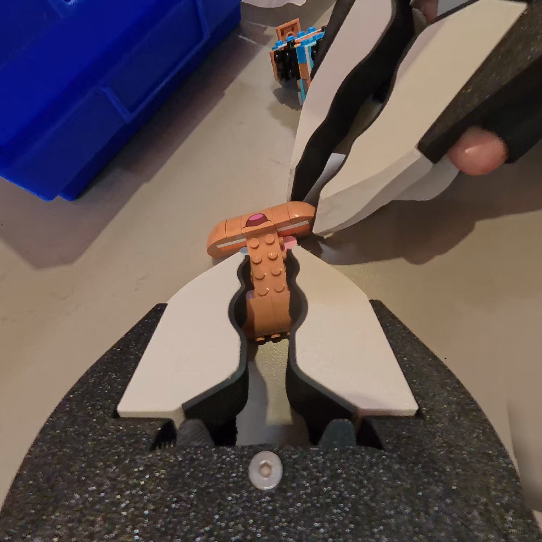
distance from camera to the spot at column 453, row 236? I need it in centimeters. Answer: The spot at column 453, row 236 sits about 15.6 cm away.
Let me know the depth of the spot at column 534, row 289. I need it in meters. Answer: Looks like 0.144 m.
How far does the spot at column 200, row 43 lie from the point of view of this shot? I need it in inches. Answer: Roughly 7.0 in.
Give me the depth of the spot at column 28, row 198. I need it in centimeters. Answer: It's 18.7 cm away.
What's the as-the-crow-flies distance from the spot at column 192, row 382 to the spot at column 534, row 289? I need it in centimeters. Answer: That's roughly 16.9 cm.
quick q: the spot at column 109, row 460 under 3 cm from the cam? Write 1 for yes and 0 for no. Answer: 0
